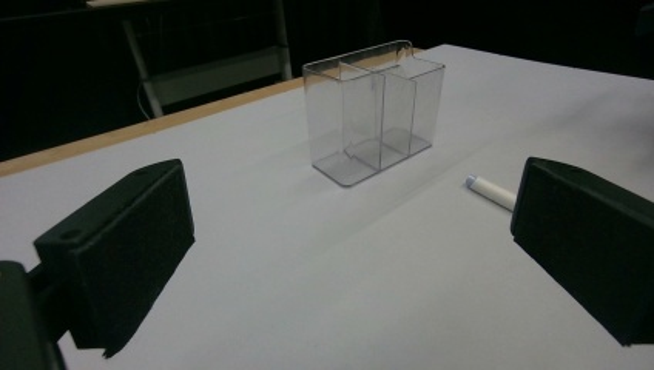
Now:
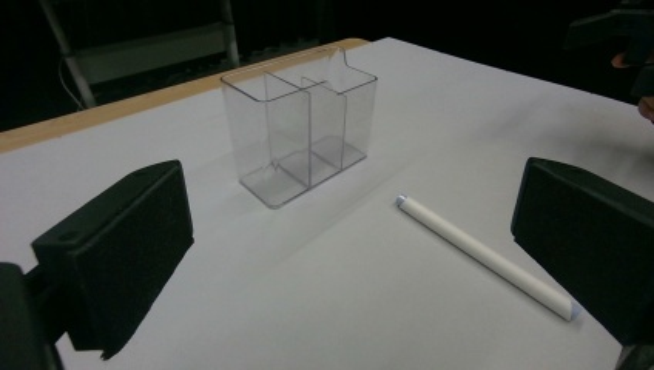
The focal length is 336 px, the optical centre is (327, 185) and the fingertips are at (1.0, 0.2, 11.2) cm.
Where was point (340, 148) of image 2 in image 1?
[407, 138]
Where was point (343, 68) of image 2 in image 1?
[410, 59]
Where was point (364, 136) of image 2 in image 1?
[431, 124]
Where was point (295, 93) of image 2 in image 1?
[370, 74]
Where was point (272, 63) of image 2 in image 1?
[345, 55]
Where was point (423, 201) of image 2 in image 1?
[494, 181]
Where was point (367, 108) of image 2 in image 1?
[435, 96]
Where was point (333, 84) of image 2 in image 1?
[405, 68]
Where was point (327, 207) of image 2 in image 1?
[397, 188]
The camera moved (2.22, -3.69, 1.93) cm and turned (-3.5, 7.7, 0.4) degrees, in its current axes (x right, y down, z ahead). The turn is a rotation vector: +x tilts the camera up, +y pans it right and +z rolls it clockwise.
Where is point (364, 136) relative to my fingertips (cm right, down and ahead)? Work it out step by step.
Same point in image 1: (431, 124)
Lens distortion: small
Without the rotation = (431, 124) rotated by (3.5, -7.7, -0.4) degrees = (384, 104)
Disparity in y = 104 - 136 = -32 px
Pixels from centre = 104 - 185 = -81 px
Depth = (focal length * move down - pixels from centre * move ahead) / disparity = (336 * (-3.69) - (-81) * 1.93) / (-32) = (-1239.84 - (-156.33)) / (-32) = -1083.51 / (-32) = 33.9 cm
Right of the camera = (x - centre x) * depth / focal length = (364 - 327) * 33.9 / 336 = 3.7 cm
Down from the camera = (y - centre y) * depth / focal length = (136 - 185) * 33.9 / 336 = -4.9 cm
From the fingertips = (right, down, depth) - fingertips = (3.7, -4.9, 33.9) - (1.0, 0.2, 11.2) = (2.7, -5.1, 22.7) cm
Between the fingers? no
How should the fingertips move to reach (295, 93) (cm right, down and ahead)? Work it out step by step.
Same point in image 1: (370, 74)
Lens distortion: small
Without the rotation = (370, 74) rotated by (3.5, -7.7, -0.4) degrees = (324, 52)
Disparity in y = 52 - 93 = -41 px
Pixels from centre = 52 - 185 = -133 px
Depth = (focal length * move down - pixels from centre * move ahead) / disparity = (336 * (-3.69) - (-133) * 1.93) / (-41) = (-1239.84 - (-256.69)) / (-41) = -983.15 / (-41) = 24.0 cm
Right of the camera = (x - centre x) * depth / focal length = (295 - 327) * 24.0 / 336 = -2.3 cm
Down from the camera = (y - centre y) * depth / focal length = (93 - 185) * 24.0 / 336 = -6.6 cm
From the fingertips = (right, down, depth) - fingertips = (-2.3, -6.6, 24.0) - (1.0, 0.2, 11.2) = (-3.3, -6.8, 12.8) cm
Between the fingers? no
